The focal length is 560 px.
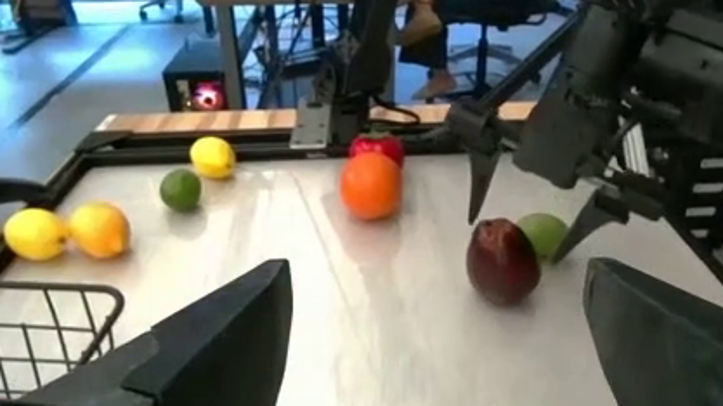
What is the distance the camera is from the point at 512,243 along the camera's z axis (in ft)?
1.625

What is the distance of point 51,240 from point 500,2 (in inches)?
88.40

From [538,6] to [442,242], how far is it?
2244 millimetres

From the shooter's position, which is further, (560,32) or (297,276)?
(560,32)

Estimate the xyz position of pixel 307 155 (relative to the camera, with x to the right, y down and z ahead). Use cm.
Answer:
(-7.4, -6.7, 78.6)

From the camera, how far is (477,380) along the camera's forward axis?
0.451 m

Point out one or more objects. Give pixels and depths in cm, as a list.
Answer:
- green lime (545, 233): 55.9 cm

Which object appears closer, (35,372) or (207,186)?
(35,372)

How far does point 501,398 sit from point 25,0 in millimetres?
4424

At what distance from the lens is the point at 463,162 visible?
0.767 metres

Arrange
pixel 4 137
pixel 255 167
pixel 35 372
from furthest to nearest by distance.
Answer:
pixel 4 137
pixel 255 167
pixel 35 372

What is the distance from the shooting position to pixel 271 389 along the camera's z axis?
0.094 meters

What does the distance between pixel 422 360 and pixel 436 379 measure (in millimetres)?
23

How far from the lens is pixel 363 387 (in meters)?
0.451

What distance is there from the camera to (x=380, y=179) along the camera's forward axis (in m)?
0.619

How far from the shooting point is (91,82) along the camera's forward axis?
3.331 meters

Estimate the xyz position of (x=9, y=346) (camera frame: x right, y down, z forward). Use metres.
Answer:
(-0.304, 0.124, 0.500)

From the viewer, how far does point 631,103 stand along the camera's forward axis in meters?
0.395
